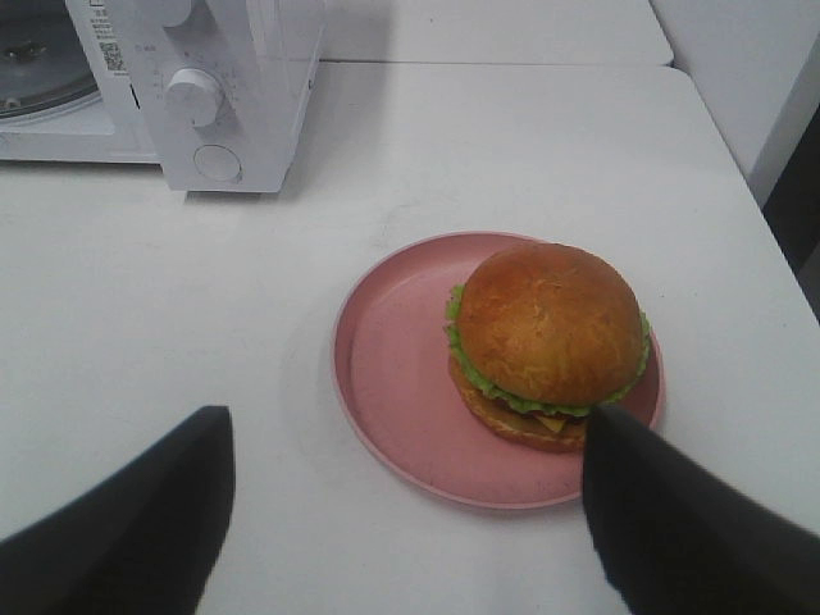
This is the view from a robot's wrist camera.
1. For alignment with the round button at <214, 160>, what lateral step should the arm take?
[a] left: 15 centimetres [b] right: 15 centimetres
a
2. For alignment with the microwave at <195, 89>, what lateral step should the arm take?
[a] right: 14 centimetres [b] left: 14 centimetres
b
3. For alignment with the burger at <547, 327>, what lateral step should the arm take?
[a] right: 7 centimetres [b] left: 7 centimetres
a
